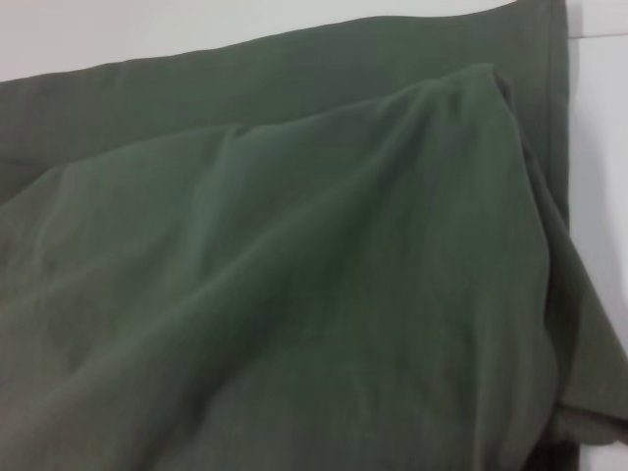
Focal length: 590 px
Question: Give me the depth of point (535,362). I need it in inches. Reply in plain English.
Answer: Along the camera's viewing axis, point (535,362) is 8.2 inches out.

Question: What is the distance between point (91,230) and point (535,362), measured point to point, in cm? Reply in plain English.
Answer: The 3D distance between point (91,230) and point (535,362) comes to 22.9 centimetres.

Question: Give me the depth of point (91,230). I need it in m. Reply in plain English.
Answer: The depth of point (91,230) is 0.318 metres.

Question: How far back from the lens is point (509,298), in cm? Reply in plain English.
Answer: The depth of point (509,298) is 22.1 centimetres.

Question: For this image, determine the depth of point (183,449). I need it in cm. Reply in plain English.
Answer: Seen from the camera, point (183,449) lies at a depth of 23.7 centimetres.

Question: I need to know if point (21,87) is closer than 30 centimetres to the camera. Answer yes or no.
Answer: No.

